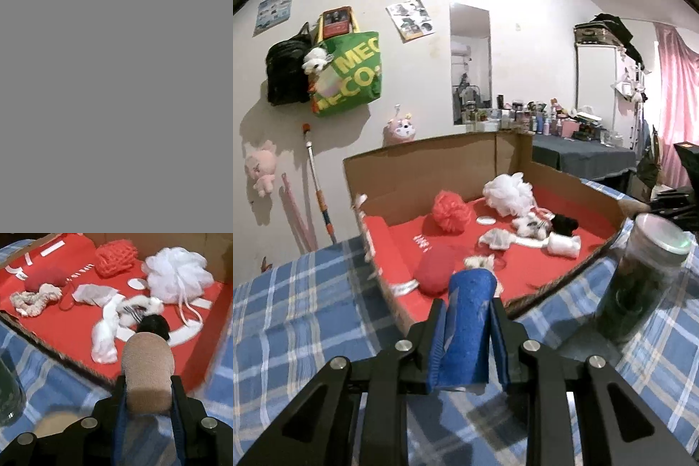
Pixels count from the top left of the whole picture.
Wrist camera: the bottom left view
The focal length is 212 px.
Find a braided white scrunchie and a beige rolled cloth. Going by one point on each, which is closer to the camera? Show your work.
Braided white scrunchie: at (36, 300), depth ≈ 28.5 cm
Beige rolled cloth: at (148, 370), depth ≈ 10.6 cm
Comparison: 10.6 < 28.5
Answer: beige rolled cloth
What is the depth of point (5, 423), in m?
0.159
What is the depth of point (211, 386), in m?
0.204
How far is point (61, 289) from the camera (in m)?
0.331
